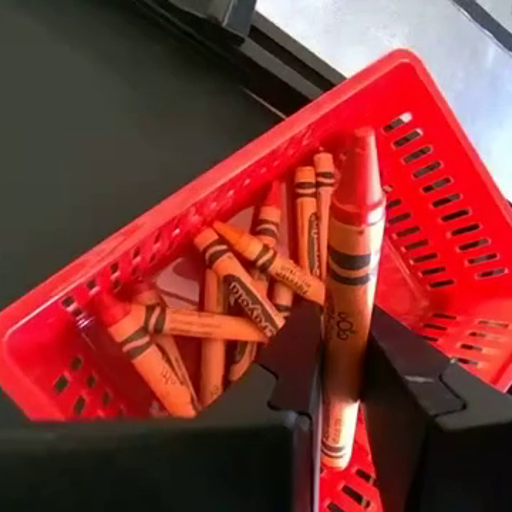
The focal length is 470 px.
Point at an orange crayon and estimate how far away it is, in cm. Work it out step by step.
Pixel: (305, 175)
Opposite edges: (305, 166), (309, 272)
Span in the image = sqrt((309 - 305)**2 + (272 - 166)**2) = 106 px
Actual span ~ 4.1 cm
Distance = focal length * actual span / span in the image = 470 * 4.1 / 106 = 18.2 cm
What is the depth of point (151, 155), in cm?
17.6
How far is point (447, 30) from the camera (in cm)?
151.3
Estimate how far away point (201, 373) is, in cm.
15.5
